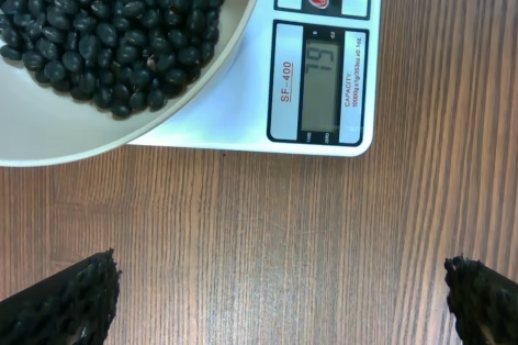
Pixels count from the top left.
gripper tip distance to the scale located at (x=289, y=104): 12.0 centimetres
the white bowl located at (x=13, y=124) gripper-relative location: 11.7 centimetres left / 1.5 centimetres up / 6.8 centimetres forward
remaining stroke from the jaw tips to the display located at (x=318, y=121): 11.8 centimetres
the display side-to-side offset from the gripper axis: 1.6 centimetres right
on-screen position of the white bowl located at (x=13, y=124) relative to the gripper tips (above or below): above
